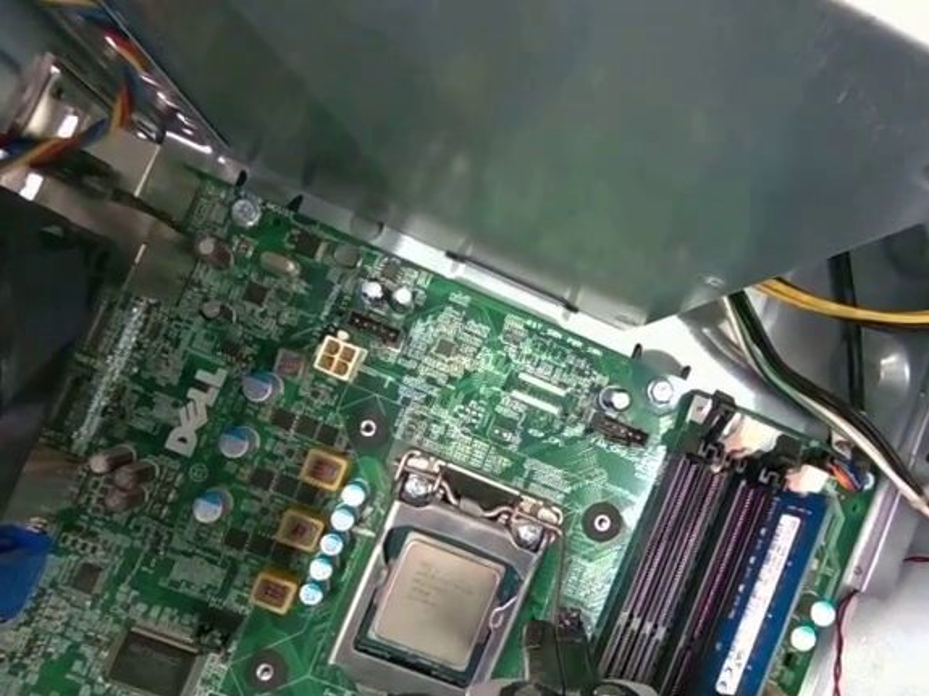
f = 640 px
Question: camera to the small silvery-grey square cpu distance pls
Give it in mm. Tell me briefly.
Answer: Maybe 183 mm.

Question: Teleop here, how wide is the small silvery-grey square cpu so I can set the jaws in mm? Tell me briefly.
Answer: Roughly 30 mm.

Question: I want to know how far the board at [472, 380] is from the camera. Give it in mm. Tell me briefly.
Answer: Around 191 mm.

